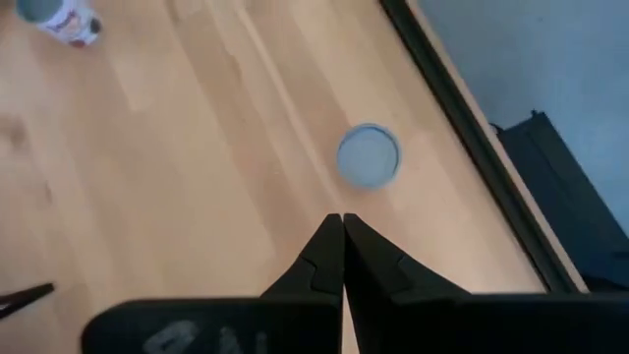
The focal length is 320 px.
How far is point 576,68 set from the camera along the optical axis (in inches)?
45.11

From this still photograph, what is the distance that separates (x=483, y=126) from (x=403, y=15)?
155mm

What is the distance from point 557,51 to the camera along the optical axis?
115.8 centimetres

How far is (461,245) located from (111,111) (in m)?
0.452

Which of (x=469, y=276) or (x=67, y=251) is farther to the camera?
(x=67, y=251)

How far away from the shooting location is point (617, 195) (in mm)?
1093

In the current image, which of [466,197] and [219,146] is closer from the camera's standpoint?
[466,197]

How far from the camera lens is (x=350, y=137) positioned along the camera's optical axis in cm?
31.4

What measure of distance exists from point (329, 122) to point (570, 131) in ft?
3.868

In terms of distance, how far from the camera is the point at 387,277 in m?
0.066

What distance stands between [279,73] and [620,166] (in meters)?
1.325

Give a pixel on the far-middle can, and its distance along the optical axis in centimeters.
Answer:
[369, 155], 31.1 centimeters

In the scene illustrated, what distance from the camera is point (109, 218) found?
39.3 cm

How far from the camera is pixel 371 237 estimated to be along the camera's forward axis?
0.085 meters

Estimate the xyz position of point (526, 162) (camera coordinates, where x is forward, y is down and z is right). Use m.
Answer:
(0.685, -0.029, 0.460)

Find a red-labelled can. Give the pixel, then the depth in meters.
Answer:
(60, 18), 0.370 meters

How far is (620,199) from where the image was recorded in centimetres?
109.1

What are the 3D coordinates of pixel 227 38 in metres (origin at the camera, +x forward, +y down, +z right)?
(0.397, -0.171, -0.108)
